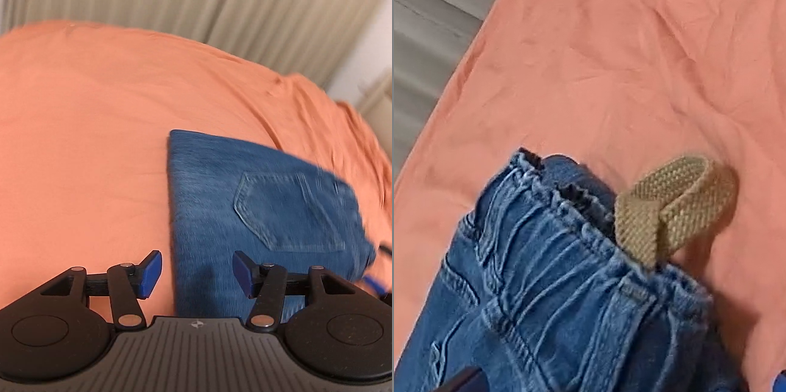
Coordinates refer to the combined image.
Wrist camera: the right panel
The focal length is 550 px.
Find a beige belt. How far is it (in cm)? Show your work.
Location: (677, 206)
Edges: (652, 171), (696, 239)
Size in the image = √((696 - 652)² + (239 - 171)²) = 81 px
True size ≈ 3.0 cm
Depth = focal length × true size / size in the image = 550 × 3.0 / 81 = 20.4 cm
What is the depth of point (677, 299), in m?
0.16
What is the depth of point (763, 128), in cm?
20.6
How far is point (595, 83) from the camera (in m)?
0.36
